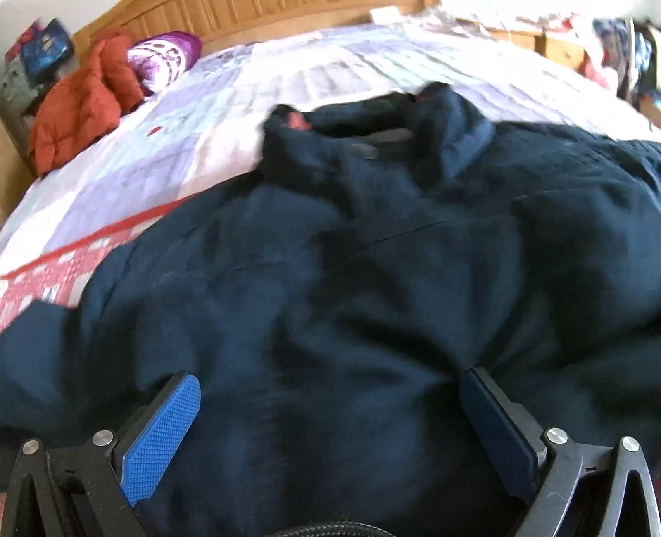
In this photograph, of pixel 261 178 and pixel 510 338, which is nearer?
pixel 510 338

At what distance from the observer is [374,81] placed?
35.7 cm

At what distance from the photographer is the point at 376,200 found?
0.151 metres

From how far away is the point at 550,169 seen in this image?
0.131m

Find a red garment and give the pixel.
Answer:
(83, 112)

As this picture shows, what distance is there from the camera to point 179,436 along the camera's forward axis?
0.249 ft

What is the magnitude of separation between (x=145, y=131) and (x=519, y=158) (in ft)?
2.046

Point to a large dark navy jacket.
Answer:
[372, 256]

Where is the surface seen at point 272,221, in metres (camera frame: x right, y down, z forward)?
(-0.032, -0.032, 0.153)

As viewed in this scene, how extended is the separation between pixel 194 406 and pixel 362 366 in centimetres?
7.1

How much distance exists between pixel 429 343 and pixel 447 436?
0.038m

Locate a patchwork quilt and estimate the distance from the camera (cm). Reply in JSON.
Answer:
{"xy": [314, 74], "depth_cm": 41.5}

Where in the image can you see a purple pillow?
[161,62]

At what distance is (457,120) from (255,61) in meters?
0.740

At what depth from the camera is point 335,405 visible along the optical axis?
0.309 ft

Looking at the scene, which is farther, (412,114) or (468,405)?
(412,114)

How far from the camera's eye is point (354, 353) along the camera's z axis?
0.104m

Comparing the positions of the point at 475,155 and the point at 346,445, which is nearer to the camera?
the point at 346,445

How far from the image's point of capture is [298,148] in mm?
175

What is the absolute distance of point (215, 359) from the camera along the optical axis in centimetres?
10.7

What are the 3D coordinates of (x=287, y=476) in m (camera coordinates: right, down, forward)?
(-0.015, 0.074, 0.080)
